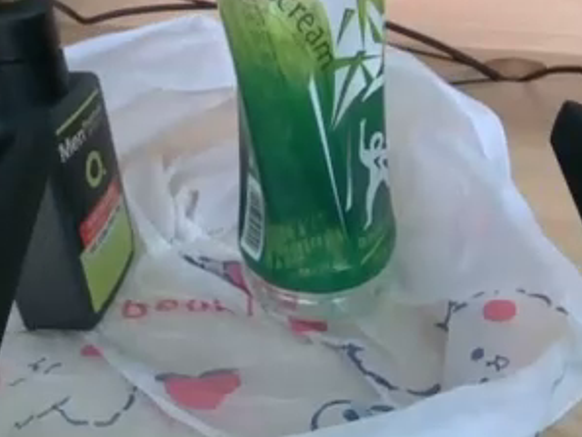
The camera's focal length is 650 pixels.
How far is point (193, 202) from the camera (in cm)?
33.7
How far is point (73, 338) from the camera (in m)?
0.284
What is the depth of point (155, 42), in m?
0.349
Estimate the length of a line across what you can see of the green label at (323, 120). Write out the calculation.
Real size ~ 5.6 cm
Edge pixels: (239, 127), (384, 115)
Size in the image = sqrt((384 - 239)**2 + (127 - 115)**2) = 145 px
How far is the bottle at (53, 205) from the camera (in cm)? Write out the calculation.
Real size ~ 14.0 cm
Edge pixels: (4, 7), (84, 328)
Size in the image = sqrt((84 - 4)**2 + (328 - 7)**2) = 331 px
Distance from the camera = focal length * real size / size in the image = 650 * 14.0 / 331 = 27.5 cm
